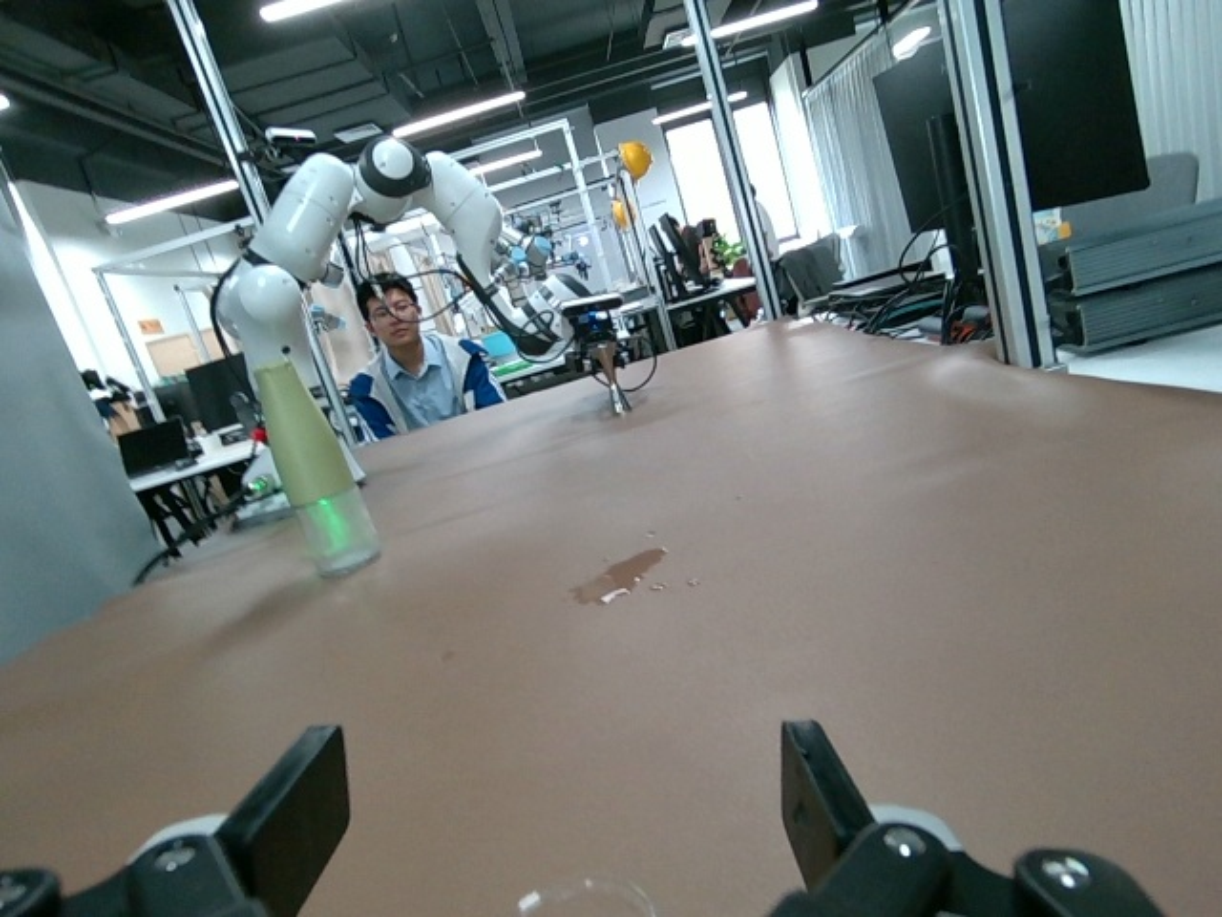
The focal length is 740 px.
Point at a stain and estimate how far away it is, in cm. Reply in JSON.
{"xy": [631, 572], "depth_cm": 57.2}
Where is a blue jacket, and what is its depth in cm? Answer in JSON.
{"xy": [375, 402], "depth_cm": 227.1}
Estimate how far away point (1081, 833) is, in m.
0.24
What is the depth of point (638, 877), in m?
0.28
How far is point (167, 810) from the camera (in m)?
0.43
